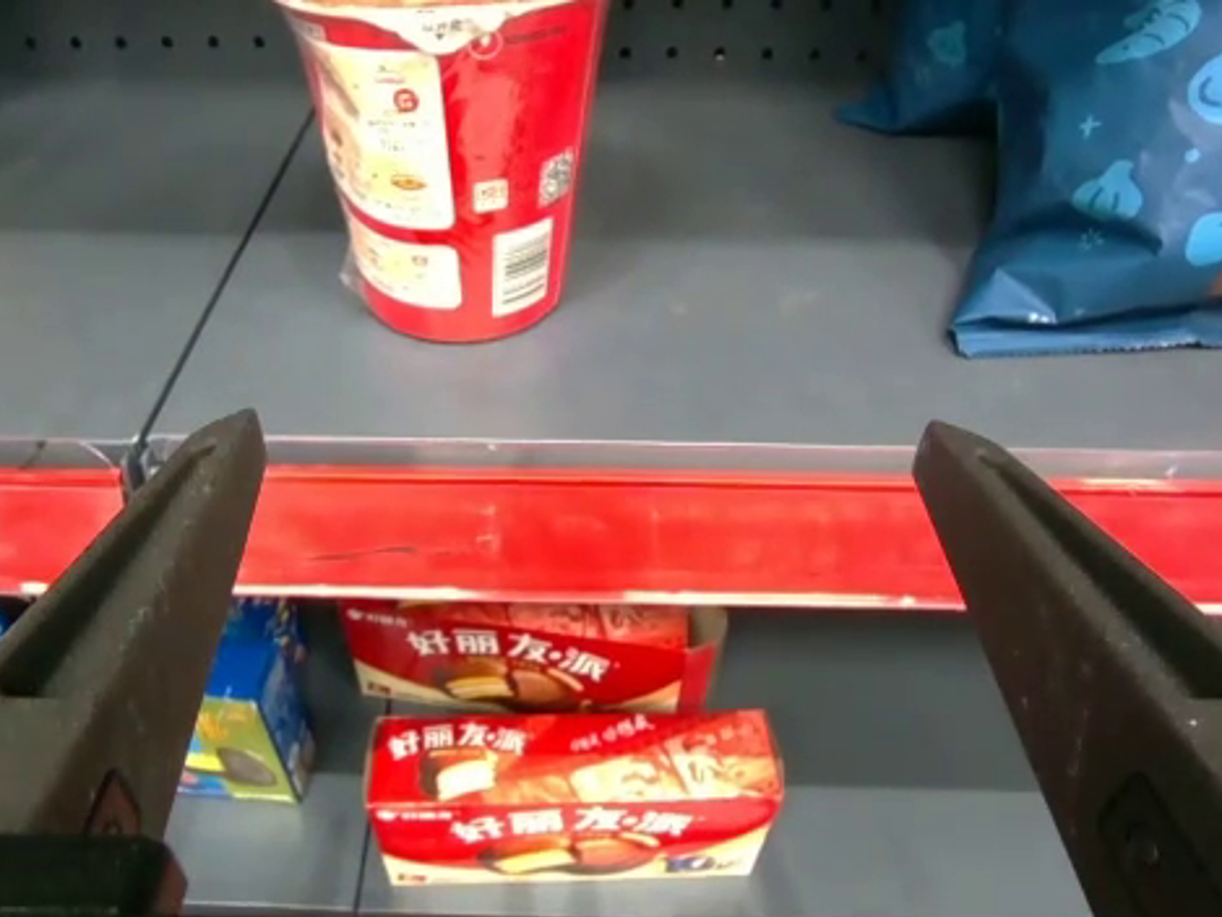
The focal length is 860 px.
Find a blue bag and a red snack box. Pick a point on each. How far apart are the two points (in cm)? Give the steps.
Blue bag: pixel (1139, 170), depth ≈ 24.5 cm
Red snack box: pixel (566, 798), depth ≈ 46.5 cm
Gap across the image ≈ 30.8 cm
Depth gap = 46.5 − 24.5 = 22.0 cm
Straight-line distance = √(gap across the image² + depth gap²) = √(30.8² + 22.0²) = 37.9 cm
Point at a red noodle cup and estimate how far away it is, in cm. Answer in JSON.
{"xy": [449, 157], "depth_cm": 23.0}
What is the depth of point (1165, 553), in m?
0.24
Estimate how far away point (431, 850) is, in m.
0.48
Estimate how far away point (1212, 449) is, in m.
0.24
